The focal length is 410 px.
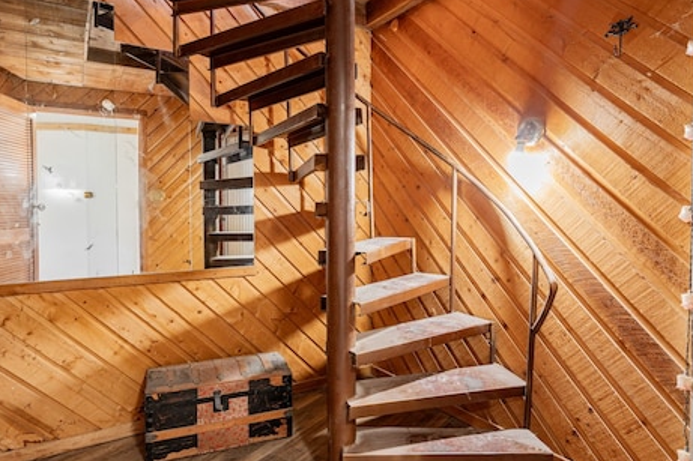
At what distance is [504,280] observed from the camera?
234cm

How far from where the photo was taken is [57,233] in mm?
2186

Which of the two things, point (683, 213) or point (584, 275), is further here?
point (584, 275)

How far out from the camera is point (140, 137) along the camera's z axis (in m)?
2.40

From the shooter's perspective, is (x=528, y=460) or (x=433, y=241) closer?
(x=528, y=460)

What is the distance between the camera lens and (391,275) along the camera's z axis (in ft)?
10.2

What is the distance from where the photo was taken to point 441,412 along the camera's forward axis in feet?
8.78

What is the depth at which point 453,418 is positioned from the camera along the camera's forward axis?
263cm

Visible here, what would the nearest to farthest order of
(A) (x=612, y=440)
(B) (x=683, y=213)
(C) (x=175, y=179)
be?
(B) (x=683, y=213)
(A) (x=612, y=440)
(C) (x=175, y=179)

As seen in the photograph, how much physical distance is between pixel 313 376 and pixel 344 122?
1.97 meters

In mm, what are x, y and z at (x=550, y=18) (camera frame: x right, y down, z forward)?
(1004, -1049, 2073)

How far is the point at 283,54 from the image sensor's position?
282 centimetres

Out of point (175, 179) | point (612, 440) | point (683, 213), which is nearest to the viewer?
point (683, 213)

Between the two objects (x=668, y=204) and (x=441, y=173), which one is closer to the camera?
(x=668, y=204)

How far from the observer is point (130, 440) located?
2352 mm

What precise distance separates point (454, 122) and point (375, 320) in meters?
1.60

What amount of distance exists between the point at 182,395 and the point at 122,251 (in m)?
0.90

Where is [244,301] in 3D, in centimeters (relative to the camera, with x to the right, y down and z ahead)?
(-69, 47, 276)

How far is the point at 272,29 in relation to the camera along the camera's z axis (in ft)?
6.06

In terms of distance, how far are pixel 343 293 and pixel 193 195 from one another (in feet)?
4.18

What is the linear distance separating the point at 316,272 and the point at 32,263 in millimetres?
1722

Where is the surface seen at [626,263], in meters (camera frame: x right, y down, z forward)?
(1.22, 0.14, 1.88)

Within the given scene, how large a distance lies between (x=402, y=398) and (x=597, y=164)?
139 centimetres
